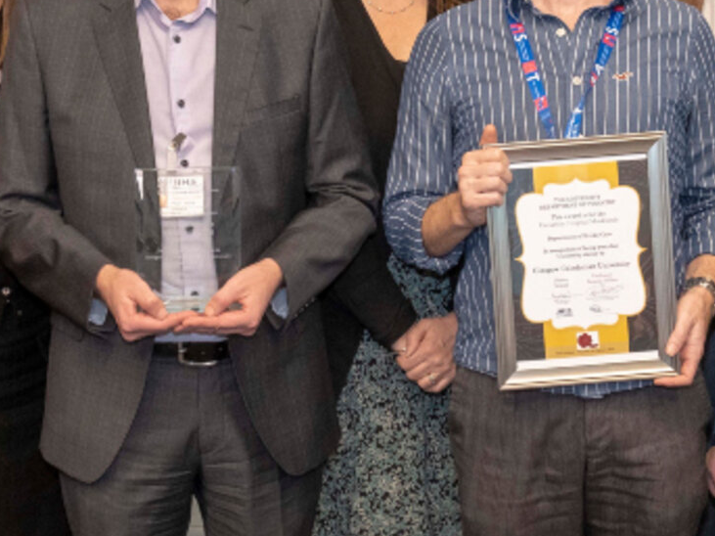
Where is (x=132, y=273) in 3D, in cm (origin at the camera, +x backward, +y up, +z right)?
(-208, -1, -39)

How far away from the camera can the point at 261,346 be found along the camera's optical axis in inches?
88.2

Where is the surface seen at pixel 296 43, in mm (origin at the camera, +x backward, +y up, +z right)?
(-2276, 424, -115)

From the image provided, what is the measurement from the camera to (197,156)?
2.21 meters

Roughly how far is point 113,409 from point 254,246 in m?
0.38

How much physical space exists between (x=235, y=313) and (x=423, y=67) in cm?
56

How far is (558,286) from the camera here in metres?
2.01

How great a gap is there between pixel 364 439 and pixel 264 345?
508 millimetres

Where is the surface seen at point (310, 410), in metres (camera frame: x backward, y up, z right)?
(-2.32, -0.27, -0.09)

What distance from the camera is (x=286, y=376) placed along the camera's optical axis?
2.28 metres

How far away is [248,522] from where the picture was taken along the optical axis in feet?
7.48

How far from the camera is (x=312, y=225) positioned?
7.32 feet

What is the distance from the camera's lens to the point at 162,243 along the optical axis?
2.08m

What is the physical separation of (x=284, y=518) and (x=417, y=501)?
1.52 ft

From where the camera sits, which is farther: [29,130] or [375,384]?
[375,384]

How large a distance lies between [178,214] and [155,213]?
4 centimetres

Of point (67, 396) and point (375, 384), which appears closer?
point (67, 396)

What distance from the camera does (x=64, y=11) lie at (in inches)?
87.4

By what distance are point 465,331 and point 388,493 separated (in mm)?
604

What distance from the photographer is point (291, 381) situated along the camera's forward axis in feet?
7.51

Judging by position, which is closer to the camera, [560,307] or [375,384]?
[560,307]
